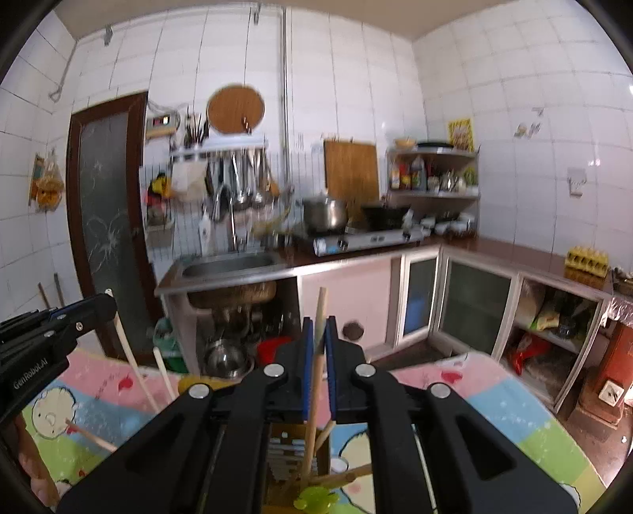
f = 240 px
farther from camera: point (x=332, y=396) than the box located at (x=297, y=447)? No.
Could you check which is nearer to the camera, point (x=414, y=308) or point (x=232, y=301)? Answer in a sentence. Point (x=232, y=301) is closest.
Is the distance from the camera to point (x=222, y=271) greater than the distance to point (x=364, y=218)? No.
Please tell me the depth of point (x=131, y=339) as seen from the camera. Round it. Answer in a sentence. That's 1.32 meters.
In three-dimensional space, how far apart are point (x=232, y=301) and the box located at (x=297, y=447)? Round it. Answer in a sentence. They're about 0.94 meters apart.
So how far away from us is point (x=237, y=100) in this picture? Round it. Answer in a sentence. It's 1.24 meters away.
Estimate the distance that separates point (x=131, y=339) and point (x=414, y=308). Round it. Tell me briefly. Just about 1.97 meters.
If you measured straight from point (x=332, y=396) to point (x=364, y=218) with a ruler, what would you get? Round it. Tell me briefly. 1.59 meters or so.
